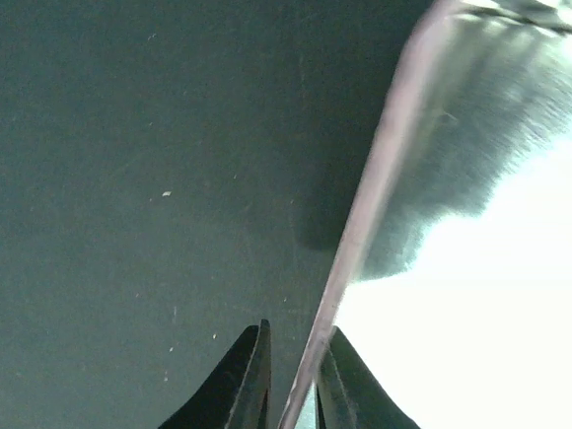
How far off is point (50, 8) from whoever took this picture? In centimeters, please. Digits only.
12.0
depth of point (283, 205)
In centimeters, please. Digits only.
11.8
What is the distance between point (321, 50) and point (50, 8), measured point to point? In centimeters, please. Digits only.
8.7
how about point (421, 414), is it farther than 30 cm from the camera
Yes or no?
No.
How far into the scene is point (488, 76), counting from the camera? In centimeters, please. Digits only.
9.4
camera to point (321, 50) longer than camera to point (221, 302)? Yes or no?
No.
